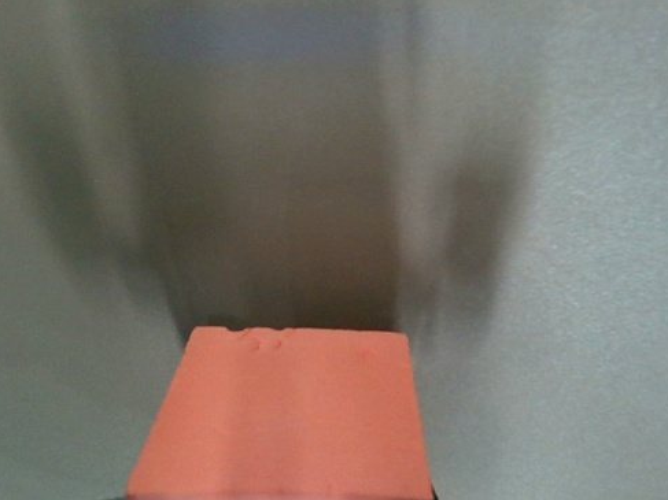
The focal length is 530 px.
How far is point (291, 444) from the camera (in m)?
0.112
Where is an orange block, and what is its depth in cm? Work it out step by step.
Pixel: (280, 488)
Opposite edges: (135, 469), (427, 469)
Size in pixels = 427 - 135 = 292 px
Real size ≈ 6.0 cm
Distance = focal length × real size / size in pixels = 530 × 6.0 / 292 = 10.9 cm
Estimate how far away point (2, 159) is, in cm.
16.5
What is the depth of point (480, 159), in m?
0.134
